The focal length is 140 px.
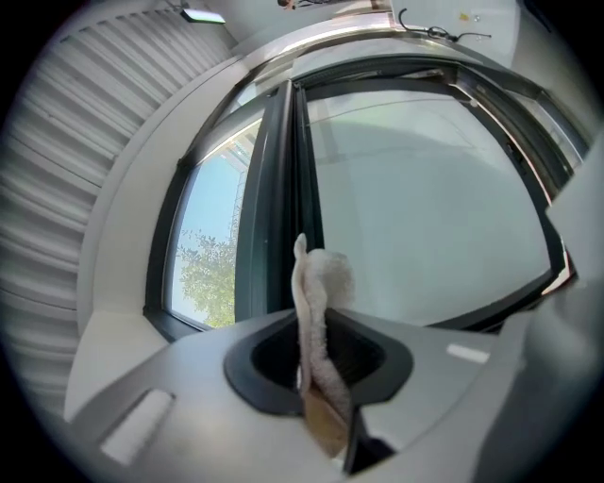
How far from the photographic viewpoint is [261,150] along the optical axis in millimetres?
258

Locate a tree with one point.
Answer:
(204, 274)

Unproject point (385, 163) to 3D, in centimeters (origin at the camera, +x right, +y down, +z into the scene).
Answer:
(17.9, -16.9, 27.6)

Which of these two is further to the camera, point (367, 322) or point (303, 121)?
point (303, 121)

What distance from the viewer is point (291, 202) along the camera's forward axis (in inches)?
8.75

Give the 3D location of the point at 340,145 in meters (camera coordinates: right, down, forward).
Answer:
(0.090, -0.243, 0.330)

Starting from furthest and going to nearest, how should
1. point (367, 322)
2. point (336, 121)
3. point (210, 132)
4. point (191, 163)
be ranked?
point (191, 163)
point (210, 132)
point (336, 121)
point (367, 322)

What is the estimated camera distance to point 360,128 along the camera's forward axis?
329 mm

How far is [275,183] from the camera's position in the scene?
217mm

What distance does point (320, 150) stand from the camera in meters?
0.344

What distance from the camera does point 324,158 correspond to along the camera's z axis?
33.0 cm

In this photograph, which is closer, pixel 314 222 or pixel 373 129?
pixel 314 222

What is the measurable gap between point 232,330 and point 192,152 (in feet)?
3.361

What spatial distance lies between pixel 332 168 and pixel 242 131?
2.001ft

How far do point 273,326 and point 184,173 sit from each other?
1120mm

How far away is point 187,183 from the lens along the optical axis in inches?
28.45

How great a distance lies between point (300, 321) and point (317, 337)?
19 millimetres

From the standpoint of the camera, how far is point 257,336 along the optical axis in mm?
65

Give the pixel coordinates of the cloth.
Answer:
(316, 284)
